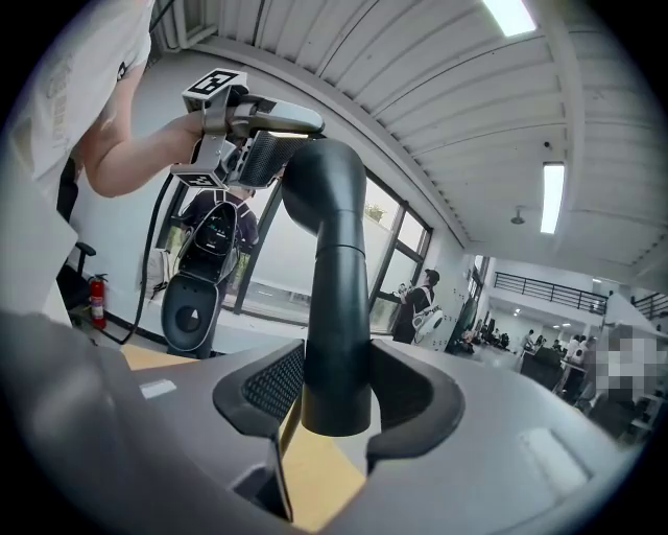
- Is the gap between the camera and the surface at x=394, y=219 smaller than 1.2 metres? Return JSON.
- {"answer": false}
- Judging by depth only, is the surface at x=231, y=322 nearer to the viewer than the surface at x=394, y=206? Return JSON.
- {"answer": true}
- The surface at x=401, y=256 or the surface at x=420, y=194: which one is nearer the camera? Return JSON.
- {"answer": "surface at x=420, y=194"}
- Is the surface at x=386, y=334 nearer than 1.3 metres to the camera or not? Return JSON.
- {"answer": false}
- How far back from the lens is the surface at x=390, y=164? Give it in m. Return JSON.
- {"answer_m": 1.79}
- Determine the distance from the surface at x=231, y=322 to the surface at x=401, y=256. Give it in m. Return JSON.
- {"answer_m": 2.54}
